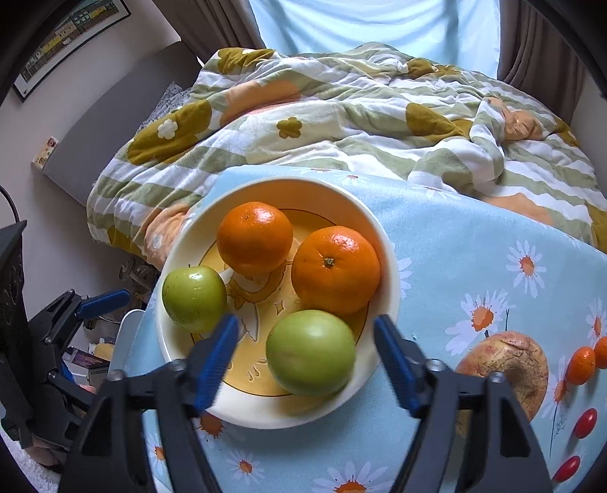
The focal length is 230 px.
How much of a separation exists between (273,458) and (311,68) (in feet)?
2.84

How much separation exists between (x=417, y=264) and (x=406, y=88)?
76.0 centimetres

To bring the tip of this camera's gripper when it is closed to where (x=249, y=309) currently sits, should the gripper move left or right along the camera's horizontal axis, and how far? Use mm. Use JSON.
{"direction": "left", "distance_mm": 46}

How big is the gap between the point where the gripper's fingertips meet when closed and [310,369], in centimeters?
3.1

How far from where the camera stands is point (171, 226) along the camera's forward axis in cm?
55.6

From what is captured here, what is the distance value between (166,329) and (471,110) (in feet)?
2.76

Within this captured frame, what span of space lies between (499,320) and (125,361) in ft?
1.20

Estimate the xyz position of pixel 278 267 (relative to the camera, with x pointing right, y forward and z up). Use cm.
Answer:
(-2.1, 19.5, -0.7)

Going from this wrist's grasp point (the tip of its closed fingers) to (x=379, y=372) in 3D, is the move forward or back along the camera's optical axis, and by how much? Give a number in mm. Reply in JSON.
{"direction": "forward", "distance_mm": 19}

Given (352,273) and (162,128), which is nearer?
(352,273)

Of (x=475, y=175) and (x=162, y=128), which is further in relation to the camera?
(x=162, y=128)

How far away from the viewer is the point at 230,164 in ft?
1.84

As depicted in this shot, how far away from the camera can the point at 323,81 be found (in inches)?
23.10

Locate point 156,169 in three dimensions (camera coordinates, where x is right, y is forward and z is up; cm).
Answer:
(-48.7, 61.6, 29.7)

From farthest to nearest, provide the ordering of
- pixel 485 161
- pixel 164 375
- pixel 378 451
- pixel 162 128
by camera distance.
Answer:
pixel 162 128
pixel 485 161
pixel 378 451
pixel 164 375

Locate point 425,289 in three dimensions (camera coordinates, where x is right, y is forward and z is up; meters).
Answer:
(0.095, 0.163, -0.023)

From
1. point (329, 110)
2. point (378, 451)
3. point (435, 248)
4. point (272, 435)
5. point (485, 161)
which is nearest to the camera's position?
point (378, 451)

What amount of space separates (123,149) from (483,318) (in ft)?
3.33

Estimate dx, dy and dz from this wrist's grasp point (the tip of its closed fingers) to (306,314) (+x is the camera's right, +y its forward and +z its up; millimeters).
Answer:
(0, -7, 7)

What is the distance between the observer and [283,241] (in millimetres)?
168

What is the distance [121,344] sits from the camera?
177 mm

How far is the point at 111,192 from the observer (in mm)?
595

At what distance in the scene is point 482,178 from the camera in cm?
33.4

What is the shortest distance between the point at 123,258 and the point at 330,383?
126.2 centimetres

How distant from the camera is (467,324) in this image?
0.14m

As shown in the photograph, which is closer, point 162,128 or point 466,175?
point 466,175

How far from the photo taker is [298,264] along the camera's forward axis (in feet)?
0.48
